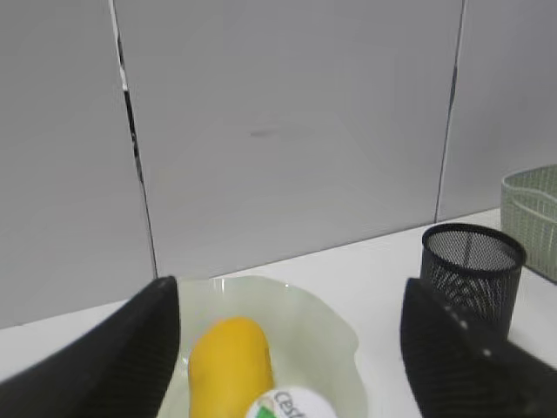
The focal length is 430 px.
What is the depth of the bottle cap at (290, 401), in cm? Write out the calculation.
Actual size ≈ 2.4 cm
Edge pixels: (254, 401), (327, 401)
Apparent size = 327 - 254 = 73 px
Distance from the camera = focal length · actual size / apparent size = 430 · 2.4 / 73 = 14.1 cm
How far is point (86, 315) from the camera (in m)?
0.453
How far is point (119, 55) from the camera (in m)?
0.384
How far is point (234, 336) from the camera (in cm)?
33.4
